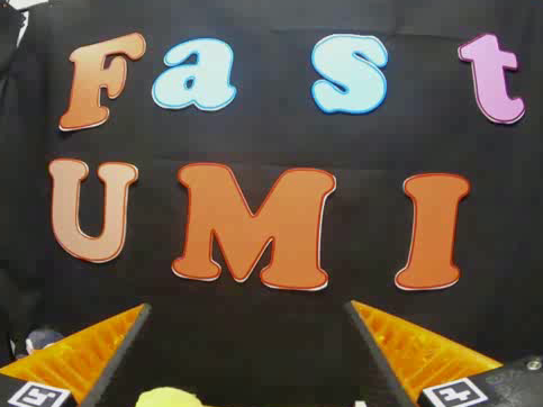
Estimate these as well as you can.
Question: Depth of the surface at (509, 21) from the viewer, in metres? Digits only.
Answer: 0.828

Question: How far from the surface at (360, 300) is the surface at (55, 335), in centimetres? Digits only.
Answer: 69.6

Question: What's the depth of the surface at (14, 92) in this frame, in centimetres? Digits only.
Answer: 103.2

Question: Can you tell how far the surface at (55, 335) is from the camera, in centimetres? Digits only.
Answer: 66.6

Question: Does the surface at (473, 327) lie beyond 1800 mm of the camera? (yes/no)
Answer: No.

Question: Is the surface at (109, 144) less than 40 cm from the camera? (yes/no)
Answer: No.

